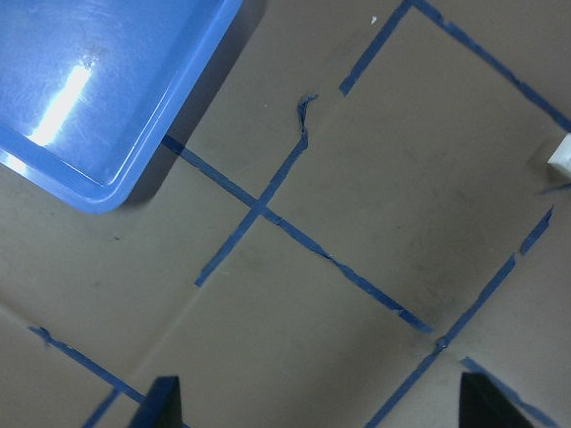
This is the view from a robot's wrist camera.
From the lens, the point at (423, 372) is about 0.475 metres away.
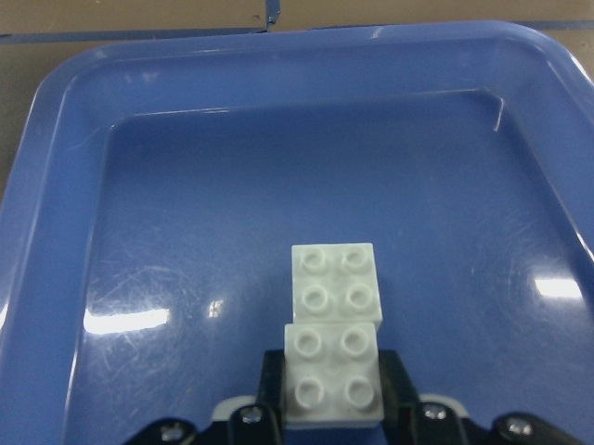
From the lens, the point at (356, 108) is about 0.240 metres away.
